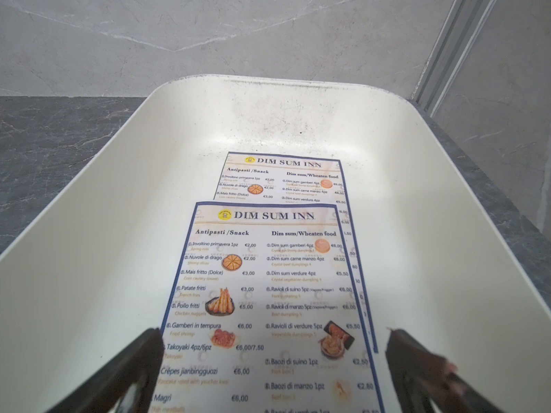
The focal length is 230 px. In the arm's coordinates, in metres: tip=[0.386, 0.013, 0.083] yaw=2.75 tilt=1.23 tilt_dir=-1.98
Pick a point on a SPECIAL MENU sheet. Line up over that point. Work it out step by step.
SPECIAL MENU sheet: at (263, 329)
Going straight down, the gripper lands at: (274, 375)
Offset right in the image ~ -0.008 m
Offset up in the image ~ 0.025 m
Image right, in the arm's axes = (cos(yaw), sin(yaw)) = (cos(2.75), sin(2.75)) = (-0.924, 0.382)
Image up, in the arm's axes = (-sin(yaw), cos(yaw)) = (-0.382, -0.924)
Move = offset right * image right + offset up * image up = -0.008 * (-0.924, 0.382) + 0.025 * (-0.382, -0.924) = (-0.002, -0.026) m
New position = tip + move = (0.386, 0.013) + (-0.002, -0.026) = (0.384, -0.013) m
Distance to move = sqrt((-0.002)**2 + (-0.026)**2) = 0.026 m
Lined up before moving (within 0.02 m)? 0.026 >= 0.02, so no
